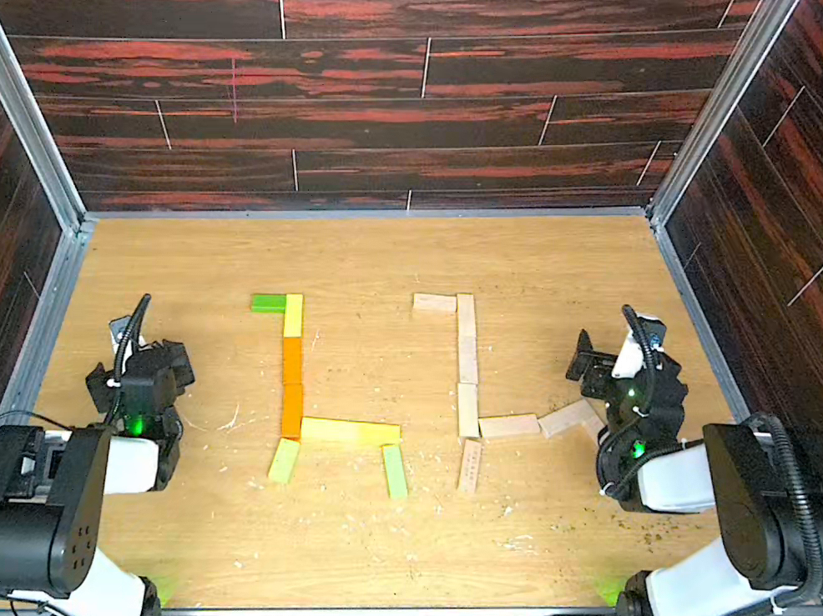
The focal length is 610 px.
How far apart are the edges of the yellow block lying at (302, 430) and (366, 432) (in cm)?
9.9
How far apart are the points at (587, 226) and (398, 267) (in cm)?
39.3
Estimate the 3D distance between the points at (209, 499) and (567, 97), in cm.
84.8
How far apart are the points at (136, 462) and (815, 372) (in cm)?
89.9
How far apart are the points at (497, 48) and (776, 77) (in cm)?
42.2
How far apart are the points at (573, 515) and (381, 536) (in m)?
0.276
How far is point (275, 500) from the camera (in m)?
0.874
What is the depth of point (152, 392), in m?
0.717
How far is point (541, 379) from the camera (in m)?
0.988
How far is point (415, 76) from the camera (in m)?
0.992
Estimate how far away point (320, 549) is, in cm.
84.0
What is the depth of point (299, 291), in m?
1.097
